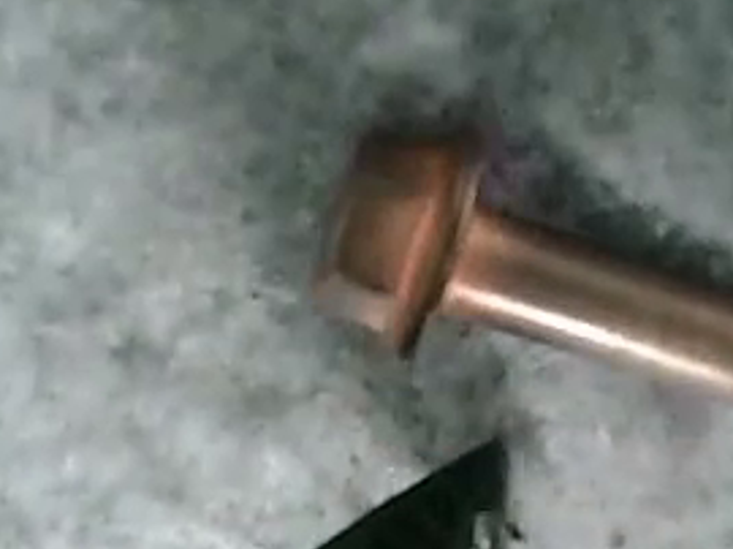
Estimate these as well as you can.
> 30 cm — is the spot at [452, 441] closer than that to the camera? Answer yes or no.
yes
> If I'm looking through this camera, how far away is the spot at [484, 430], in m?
About 0.115 m.
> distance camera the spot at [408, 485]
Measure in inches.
Roughly 4.7 in from the viewpoint.
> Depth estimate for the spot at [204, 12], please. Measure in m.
Depth: 0.103 m.
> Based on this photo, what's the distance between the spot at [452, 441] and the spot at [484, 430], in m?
I get 0.003 m.
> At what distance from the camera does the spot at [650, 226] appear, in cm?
10.5 cm, roughly.
